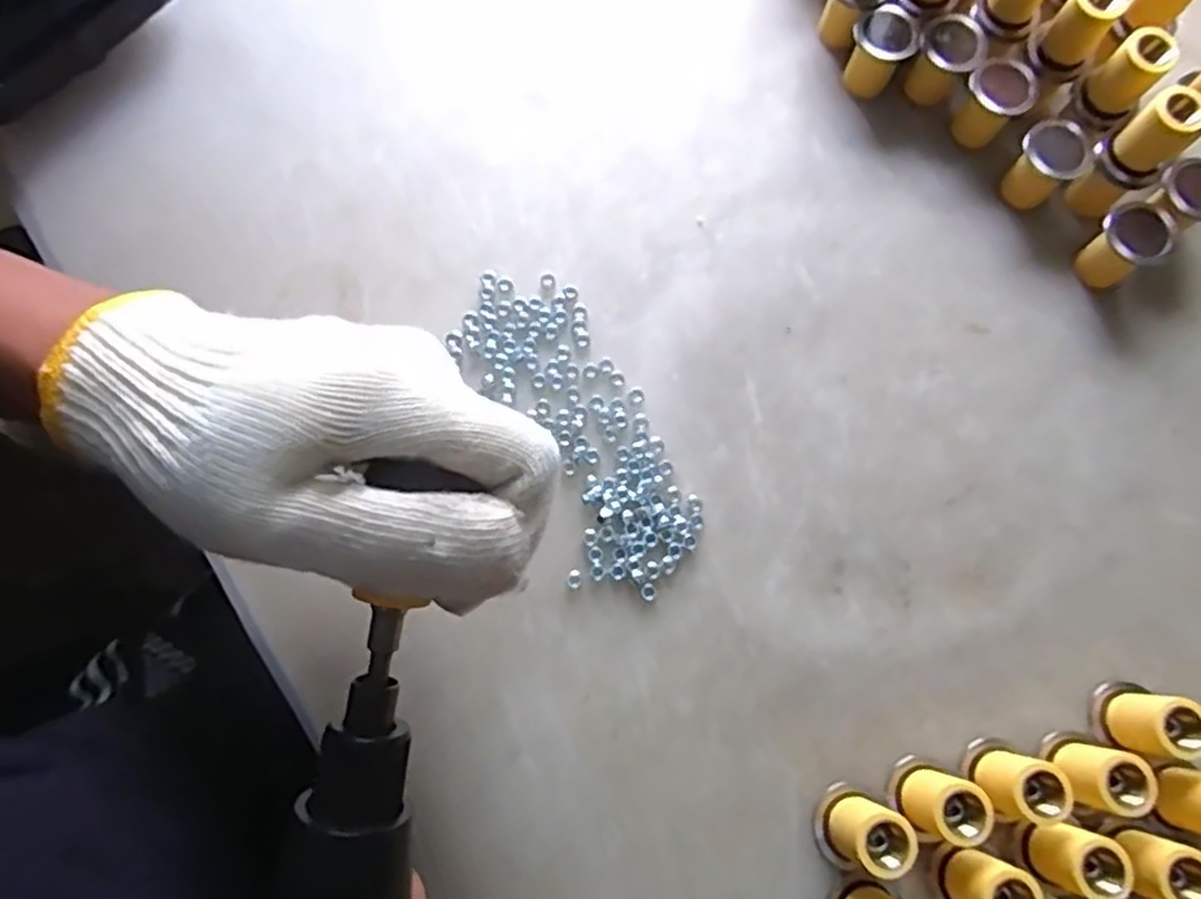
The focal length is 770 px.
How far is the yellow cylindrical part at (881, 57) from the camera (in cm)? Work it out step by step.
Opposite edges: (909, 13), (843, 87)
Physical span ≈ 4.8 cm
Apparent span = √((909 − 843)² + (87 − 13)²) = 99 px
Distance = focal length × physical span ÷ apparent span = 770 × 4.8 ÷ 99 = 37.3 cm
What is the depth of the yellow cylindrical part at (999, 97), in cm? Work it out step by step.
Opposite edges: (952, 135), (1032, 70)
Physical span ≈ 5.0 cm
Apparent span = √((1032 − 952)² + (135 − 70)²) = 103 px
Distance = focal length × physical span ÷ apparent span = 770 × 5.0 ÷ 103 = 37.4 cm
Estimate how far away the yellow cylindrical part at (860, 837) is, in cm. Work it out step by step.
Opposite edges: (816, 809), (913, 865)
Physical span ≈ 4.1 cm
Apparent span = √((913 − 816)² + (865 − 809)²) = 112 px
Distance = focal length × physical span ÷ apparent span = 770 × 4.1 ÷ 112 = 28.2 cm
